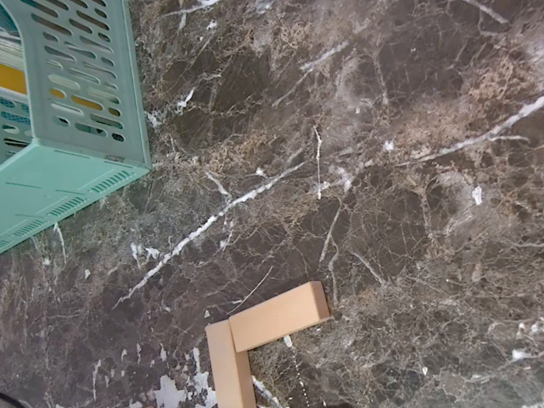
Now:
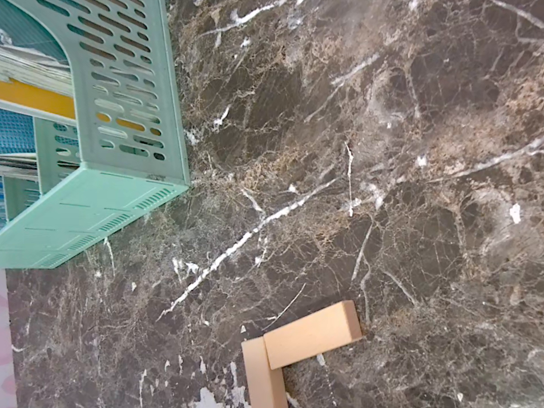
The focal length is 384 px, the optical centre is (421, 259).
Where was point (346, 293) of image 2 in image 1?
[314, 274]
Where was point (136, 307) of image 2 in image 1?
[90, 295]
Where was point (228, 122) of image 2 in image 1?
[192, 104]
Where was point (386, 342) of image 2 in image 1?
[354, 321]
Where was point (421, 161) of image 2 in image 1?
[389, 145]
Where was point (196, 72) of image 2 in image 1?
[159, 53]
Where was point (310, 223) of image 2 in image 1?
[278, 207]
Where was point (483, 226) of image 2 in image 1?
[447, 208]
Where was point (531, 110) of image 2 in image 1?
[492, 99]
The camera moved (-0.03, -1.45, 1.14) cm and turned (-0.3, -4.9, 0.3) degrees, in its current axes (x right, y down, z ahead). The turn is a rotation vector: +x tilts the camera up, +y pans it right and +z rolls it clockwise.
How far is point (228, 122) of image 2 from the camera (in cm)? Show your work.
In image 1: (192, 104)
Lens distortion: small, but non-square pixels can throw off triangulation
Estimated depth ≈ 36.7 cm
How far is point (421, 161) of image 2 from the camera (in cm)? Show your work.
In image 1: (389, 145)
Lens distortion: small, but non-square pixels can throw off triangulation
Estimated depth ≈ 27.2 cm
